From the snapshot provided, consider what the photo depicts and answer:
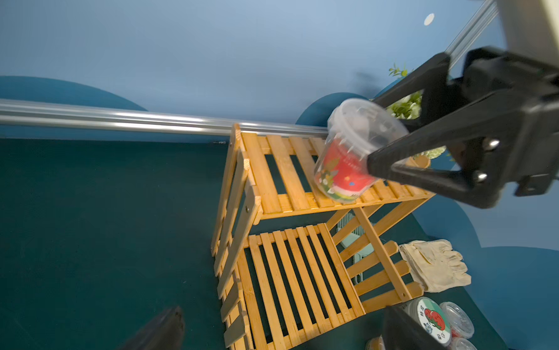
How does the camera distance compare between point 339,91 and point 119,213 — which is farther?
point 339,91

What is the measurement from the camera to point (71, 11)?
1.120 feet

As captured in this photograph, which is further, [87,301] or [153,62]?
[153,62]

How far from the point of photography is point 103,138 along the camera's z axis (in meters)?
0.477

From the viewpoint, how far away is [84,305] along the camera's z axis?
1.007 ft

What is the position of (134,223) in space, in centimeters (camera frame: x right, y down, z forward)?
(-27.7, 8.7, 40.0)

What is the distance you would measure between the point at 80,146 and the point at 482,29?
40.37 inches

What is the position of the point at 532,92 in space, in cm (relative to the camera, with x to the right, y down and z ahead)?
(12.7, -3.9, 10.8)

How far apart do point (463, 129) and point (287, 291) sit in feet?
1.289

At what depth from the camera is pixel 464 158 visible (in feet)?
0.435

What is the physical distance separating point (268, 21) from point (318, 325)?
0.558 metres

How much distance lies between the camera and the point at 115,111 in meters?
0.438

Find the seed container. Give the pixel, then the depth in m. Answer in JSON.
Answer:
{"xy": [352, 150], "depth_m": 0.153}

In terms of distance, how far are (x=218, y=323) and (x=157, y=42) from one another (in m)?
0.479

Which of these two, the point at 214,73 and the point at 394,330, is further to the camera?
the point at 214,73

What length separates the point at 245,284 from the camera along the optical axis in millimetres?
379

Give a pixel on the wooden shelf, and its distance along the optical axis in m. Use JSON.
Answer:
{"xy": [288, 273], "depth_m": 0.418}

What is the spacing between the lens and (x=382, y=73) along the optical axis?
643mm

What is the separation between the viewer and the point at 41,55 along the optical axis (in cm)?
36.3
